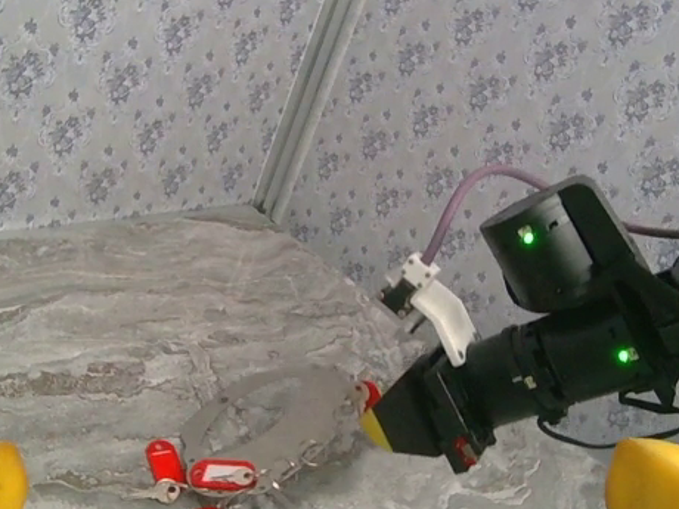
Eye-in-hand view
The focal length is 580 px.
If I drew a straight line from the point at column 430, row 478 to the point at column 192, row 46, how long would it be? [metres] 0.552
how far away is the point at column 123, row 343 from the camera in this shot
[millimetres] 519
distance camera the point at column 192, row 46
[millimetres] 695
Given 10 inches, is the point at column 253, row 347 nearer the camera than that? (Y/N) N
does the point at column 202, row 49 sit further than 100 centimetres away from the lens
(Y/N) N
